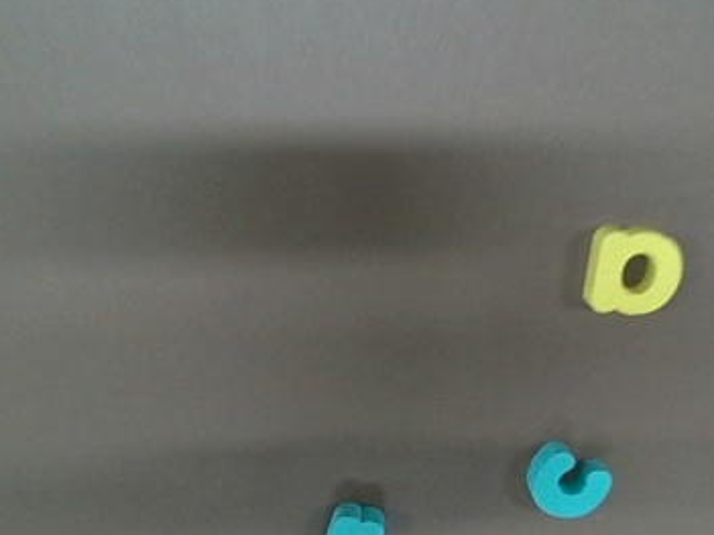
For this image, determine the depth of the surface at (116,348). I need it in mm. Digits only.
228
Please report the distance between the lens and the surface at (460,137). I need it in mm. Digits only.
214
Q: distance between the surface at (680,387) and the surface at (188,155) in mm? Digits only.
161
How far is the surface at (611,66) from where the picture was taken in mm? Digits only.
211
Quick check: how far is the surface at (460,137) from the surface at (116,348) in mm? Digits only.
114
how far is the surface at (53,505) from the surface at (100,456) in real life
I need it in mm. Digits only.
23
